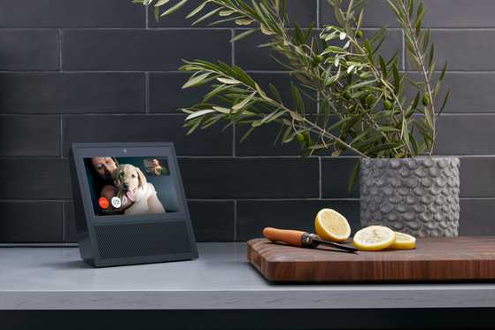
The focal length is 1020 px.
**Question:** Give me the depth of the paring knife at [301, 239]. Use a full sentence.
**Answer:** Measured from the camera, the paring knife at [301, 239] is 57.4 inches away.

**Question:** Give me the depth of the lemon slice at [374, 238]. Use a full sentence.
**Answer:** Measured from the camera, the lemon slice at [374, 238] is 56.5 inches away.

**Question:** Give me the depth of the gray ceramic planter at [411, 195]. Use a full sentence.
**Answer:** Measured from the camera, the gray ceramic planter at [411, 195] is 61.8 inches away.

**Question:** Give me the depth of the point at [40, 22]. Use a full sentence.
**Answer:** Measured from the camera, the point at [40, 22] is 70.6 inches away.

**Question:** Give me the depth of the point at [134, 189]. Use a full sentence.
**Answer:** Measured from the camera, the point at [134, 189] is 61.0 inches away.

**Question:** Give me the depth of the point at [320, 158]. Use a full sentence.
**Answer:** Measured from the camera, the point at [320, 158] is 71.0 inches away.

